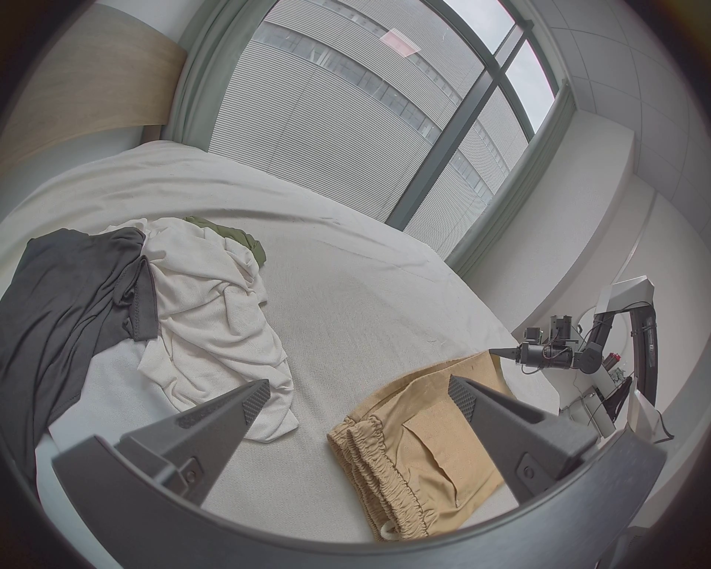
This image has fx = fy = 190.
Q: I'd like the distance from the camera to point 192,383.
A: 12.1 cm.
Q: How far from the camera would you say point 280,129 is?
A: 84.3 cm.
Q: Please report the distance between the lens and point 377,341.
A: 32.4 cm.
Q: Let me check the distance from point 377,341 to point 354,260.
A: 25.5 cm.
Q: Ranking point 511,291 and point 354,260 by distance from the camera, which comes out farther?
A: Point 511,291.
